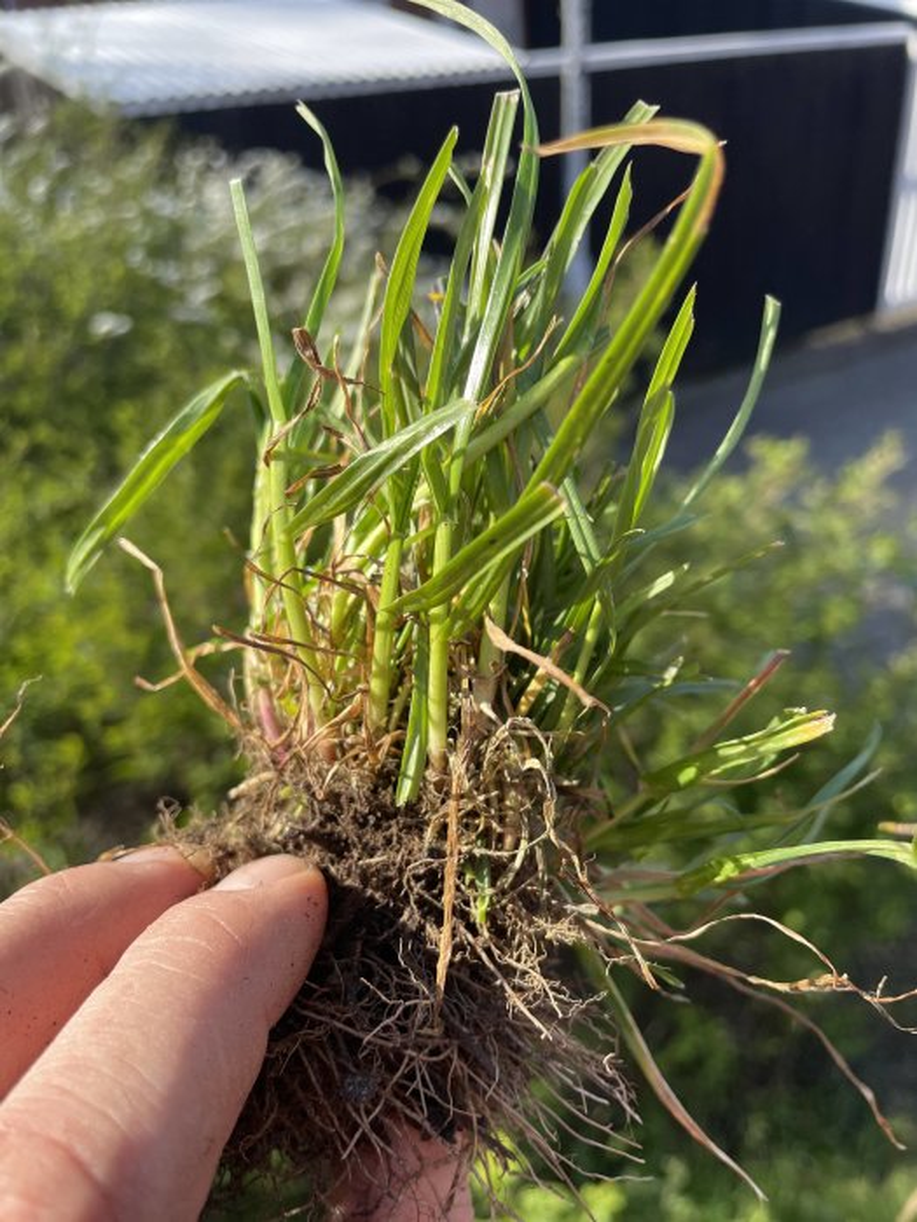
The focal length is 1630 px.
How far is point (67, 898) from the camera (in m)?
0.246
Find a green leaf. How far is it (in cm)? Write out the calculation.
Location: (654, 283)
Endpoints: (559, 482), (685, 123)
Size in pixels = sqrt((685 - 559)**2 + (482 - 123)**2) = 380 px
Real size ~ 4.4 cm
Depth = focal length * real size / size in pixels = 1630 * 4.4 / 380 = 18.9 cm
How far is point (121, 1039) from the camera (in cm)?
21.3
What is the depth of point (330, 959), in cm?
25.0
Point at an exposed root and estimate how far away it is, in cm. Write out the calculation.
Location: (425, 967)
Endpoints: (383, 765), (470, 1156)
Size in pixels = sqrt((470 - 383)**2 + (1156 - 765)**2) = 401 px
Real size ~ 6.2 cm
Depth = focal length * real size / size in pixels = 1630 * 6.2 / 401 = 25.2 cm
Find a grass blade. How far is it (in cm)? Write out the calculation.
Location: (407, 281)
Endpoints: (386, 435), (453, 128)
Size in pixels = sqrt((453 - 386)**2 + (435 - 128)**2) = 314 px
Real size ~ 4.3 cm
Depth = focal length * real size / size in pixels = 1630 * 4.3 / 314 = 22.3 cm
